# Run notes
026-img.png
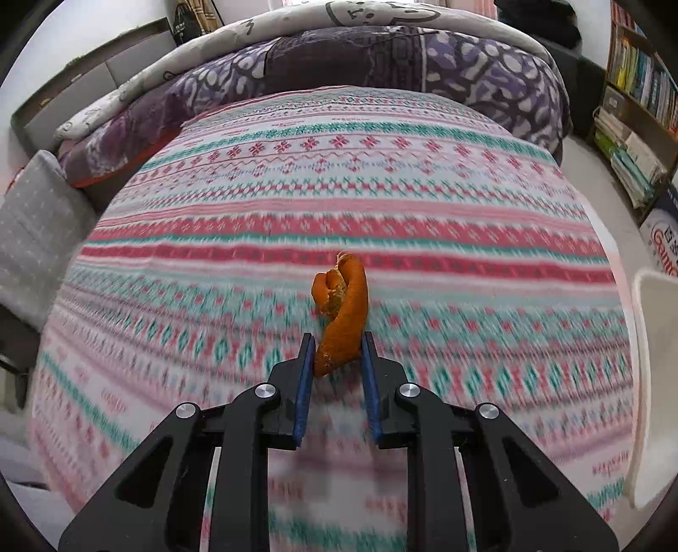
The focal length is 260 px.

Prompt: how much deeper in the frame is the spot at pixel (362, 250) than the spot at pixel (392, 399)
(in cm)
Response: 8.9

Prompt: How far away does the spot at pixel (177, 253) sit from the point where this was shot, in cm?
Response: 18.9

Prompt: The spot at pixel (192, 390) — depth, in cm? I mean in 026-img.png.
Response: 13.1

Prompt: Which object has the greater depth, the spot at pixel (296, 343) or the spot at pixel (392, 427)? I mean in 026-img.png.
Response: spot at pixel (296, 343)

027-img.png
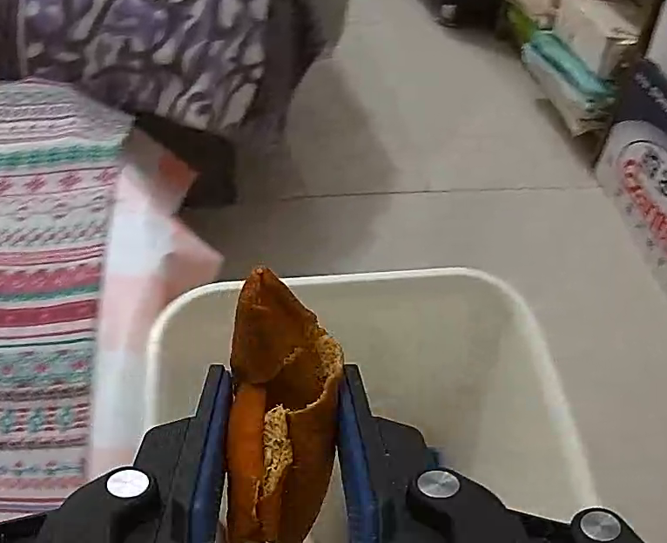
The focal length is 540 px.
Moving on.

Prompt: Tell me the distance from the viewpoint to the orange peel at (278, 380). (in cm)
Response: 11.3

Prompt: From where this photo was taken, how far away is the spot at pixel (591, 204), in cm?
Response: 79.4

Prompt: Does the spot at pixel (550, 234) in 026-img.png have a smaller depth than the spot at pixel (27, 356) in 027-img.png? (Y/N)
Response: Y

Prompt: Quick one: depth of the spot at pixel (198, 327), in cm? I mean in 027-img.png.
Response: 30.5

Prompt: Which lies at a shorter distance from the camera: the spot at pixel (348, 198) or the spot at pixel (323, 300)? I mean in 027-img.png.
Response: spot at pixel (323, 300)

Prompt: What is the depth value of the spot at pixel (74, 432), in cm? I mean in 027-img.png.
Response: 24.0

